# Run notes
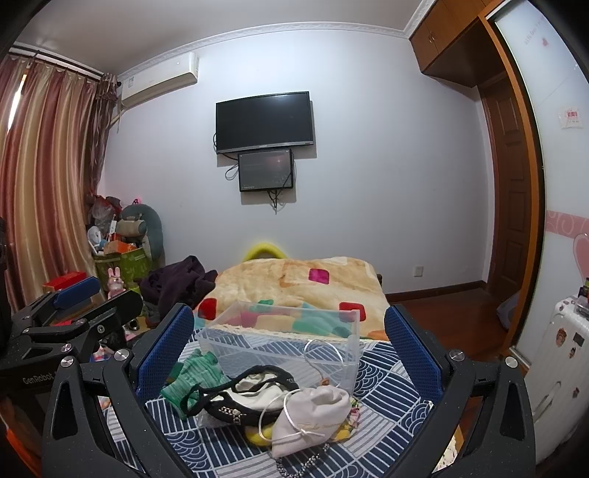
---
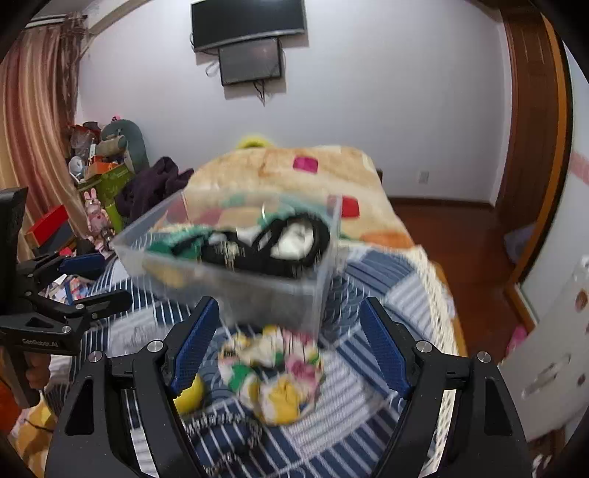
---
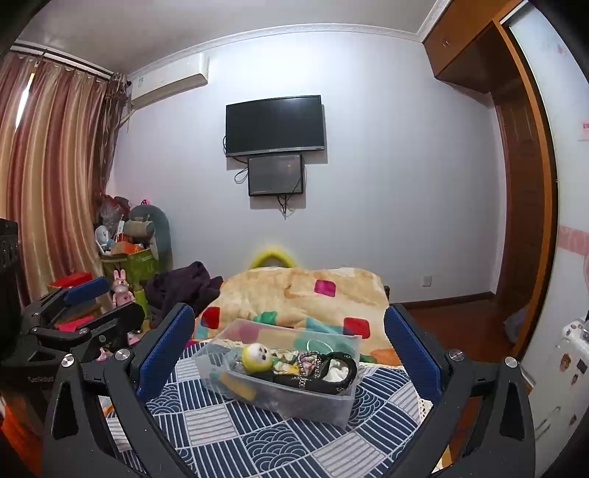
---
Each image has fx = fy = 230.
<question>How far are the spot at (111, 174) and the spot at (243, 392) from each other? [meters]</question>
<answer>2.45</answer>
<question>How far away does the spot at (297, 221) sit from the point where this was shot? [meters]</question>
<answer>1.64</answer>
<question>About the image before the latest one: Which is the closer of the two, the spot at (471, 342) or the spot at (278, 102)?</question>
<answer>spot at (471, 342)</answer>
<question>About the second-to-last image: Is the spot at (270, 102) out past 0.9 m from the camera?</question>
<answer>Yes.</answer>
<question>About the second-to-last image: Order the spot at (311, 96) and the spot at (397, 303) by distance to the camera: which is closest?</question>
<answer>spot at (397, 303)</answer>
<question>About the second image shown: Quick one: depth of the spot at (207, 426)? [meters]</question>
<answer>0.13</answer>
